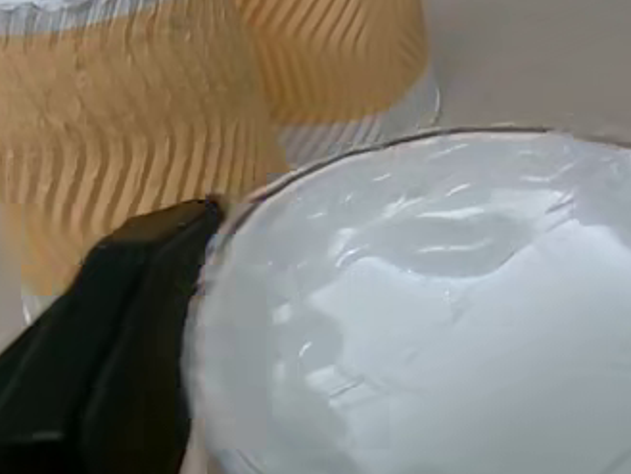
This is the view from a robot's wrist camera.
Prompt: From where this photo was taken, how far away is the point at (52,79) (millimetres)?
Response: Depth: 142 millimetres.

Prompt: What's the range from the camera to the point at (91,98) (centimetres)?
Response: The depth is 14.4 centimetres.

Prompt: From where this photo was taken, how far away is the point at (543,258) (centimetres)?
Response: Close to 7.5 centimetres.

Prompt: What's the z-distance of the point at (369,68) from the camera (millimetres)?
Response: The depth is 210 millimetres.

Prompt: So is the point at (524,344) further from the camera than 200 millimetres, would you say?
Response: No

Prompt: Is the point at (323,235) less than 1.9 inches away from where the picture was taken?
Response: No

